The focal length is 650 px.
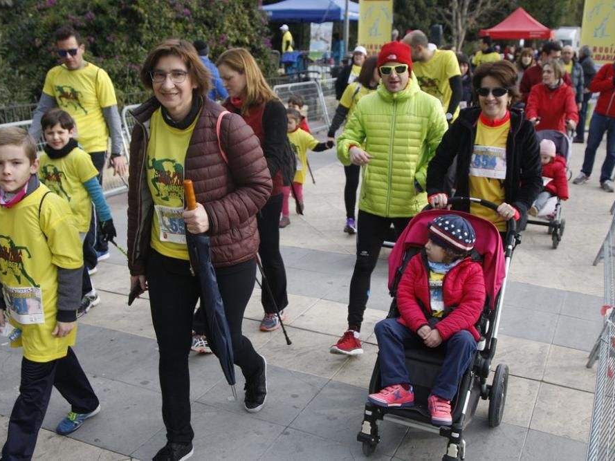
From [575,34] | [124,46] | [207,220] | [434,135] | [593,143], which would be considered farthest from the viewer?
[575,34]

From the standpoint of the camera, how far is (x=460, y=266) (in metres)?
3.53

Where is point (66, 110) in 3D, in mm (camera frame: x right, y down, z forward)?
(-2202, -1098, 5908)

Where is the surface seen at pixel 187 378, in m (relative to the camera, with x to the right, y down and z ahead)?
(-0.60, 0.74, 3.25)

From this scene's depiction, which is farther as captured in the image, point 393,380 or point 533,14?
point 533,14

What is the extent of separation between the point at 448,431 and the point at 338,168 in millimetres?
7969

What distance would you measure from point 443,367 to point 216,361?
5.87 ft

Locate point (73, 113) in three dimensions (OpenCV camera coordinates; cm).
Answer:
(-212, -106, 587)

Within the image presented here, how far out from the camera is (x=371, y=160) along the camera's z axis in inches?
178

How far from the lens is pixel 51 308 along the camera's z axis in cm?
312

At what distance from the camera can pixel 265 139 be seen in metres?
4.18

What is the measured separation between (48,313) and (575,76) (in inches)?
432

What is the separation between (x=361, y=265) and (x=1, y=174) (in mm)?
2328

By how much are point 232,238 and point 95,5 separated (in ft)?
34.3

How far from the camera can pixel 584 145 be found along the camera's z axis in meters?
13.6

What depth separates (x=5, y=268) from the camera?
3.10 metres

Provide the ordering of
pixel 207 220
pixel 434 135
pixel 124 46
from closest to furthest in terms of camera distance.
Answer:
pixel 207 220 → pixel 434 135 → pixel 124 46

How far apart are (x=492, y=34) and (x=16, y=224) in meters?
25.7

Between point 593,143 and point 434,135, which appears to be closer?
point 434,135

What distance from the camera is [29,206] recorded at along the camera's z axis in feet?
9.82

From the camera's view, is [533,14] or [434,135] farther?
[533,14]

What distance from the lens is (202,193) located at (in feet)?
9.75

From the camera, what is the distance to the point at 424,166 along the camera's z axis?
14.7 feet
